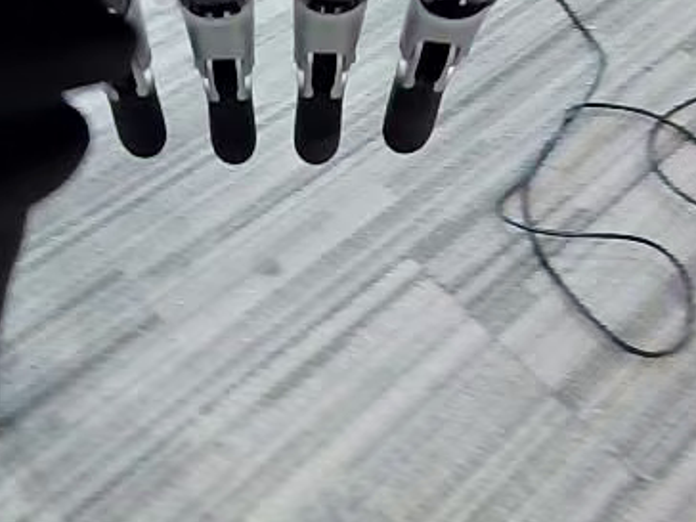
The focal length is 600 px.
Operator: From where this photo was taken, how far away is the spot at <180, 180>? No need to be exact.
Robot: 75 centimeters.
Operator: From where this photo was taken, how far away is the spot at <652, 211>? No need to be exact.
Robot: 81 centimeters.
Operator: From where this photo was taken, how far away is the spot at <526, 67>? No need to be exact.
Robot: 88 centimeters.
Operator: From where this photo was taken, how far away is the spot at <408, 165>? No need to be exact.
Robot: 80 centimeters.
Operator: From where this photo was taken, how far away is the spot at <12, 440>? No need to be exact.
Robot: 58 centimeters.
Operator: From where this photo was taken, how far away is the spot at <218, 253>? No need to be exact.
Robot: 71 centimeters.
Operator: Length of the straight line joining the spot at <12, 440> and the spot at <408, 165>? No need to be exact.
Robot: 56 centimeters.
